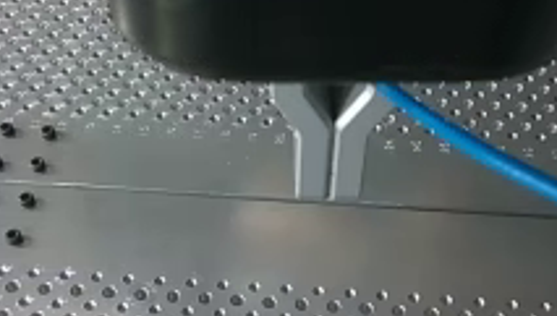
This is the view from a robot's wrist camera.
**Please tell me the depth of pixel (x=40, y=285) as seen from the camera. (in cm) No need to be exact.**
50 centimeters

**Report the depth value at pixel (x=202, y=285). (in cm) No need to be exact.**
50 centimeters

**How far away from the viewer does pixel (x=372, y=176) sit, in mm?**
559 millimeters

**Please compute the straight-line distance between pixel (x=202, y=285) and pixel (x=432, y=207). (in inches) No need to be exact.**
7 inches

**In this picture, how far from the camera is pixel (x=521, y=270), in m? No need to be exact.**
0.51 meters

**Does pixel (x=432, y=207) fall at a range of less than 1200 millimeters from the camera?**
yes

